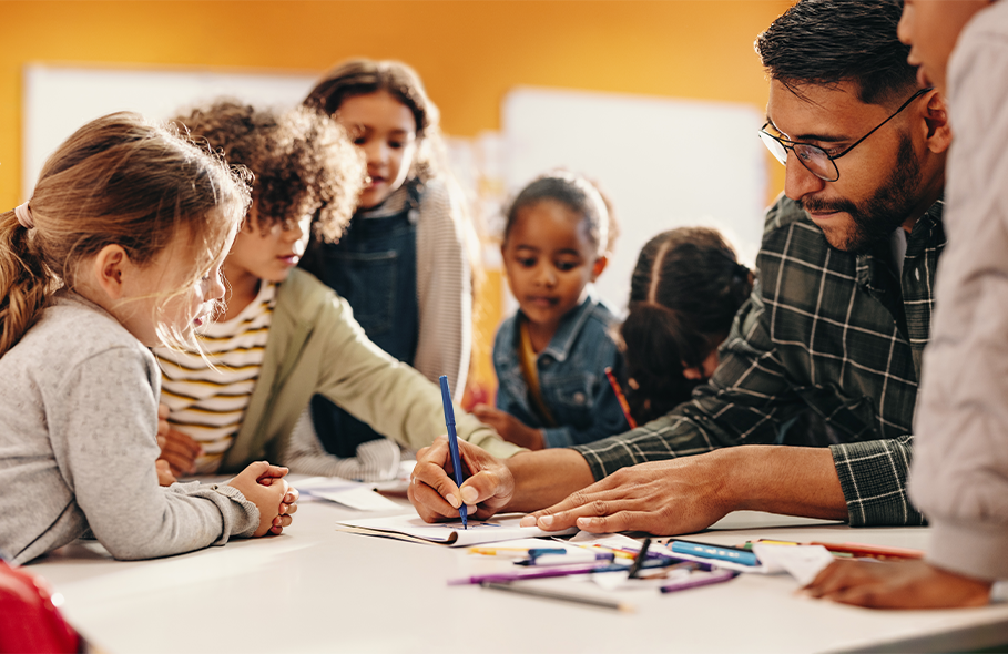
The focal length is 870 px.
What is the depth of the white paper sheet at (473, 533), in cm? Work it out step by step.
Edge pixels: (346, 530), (579, 530)
True size across the line of sight ≈ 27.4 cm
Apparent size = 579 − 346 = 233 px
Depth = focal length × true size ÷ apparent size = 870 × 27.4 ÷ 233 = 102.3 cm
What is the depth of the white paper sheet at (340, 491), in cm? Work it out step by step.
Edge pixels: (293, 481), (403, 507)
True size across the line of sight ≈ 17.0 cm
Apparent size = √((403 − 293)² + (507 − 481)²) = 113 px
Depth = focal length × true size ÷ apparent size = 870 × 17.0 ÷ 113 = 130.9 cm
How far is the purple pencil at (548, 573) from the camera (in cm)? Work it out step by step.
Edge pixels: (447, 583), (624, 565)
True size across the line of sight ≈ 16.3 cm
Apparent size = √((624 − 447)² + (583 − 565)²) = 178 px
Depth = focal length × true size ÷ apparent size = 870 × 16.3 ÷ 178 = 79.7 cm
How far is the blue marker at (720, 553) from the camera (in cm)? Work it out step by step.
Edge pixels: (669, 544), (758, 559)
True size across the line of sight ≈ 9.1 cm
Apparent size = √((758 − 669)² + (559 − 544)²) = 90 px
Depth = focal length × true size ÷ apparent size = 870 × 9.1 ÷ 90 = 88.0 cm
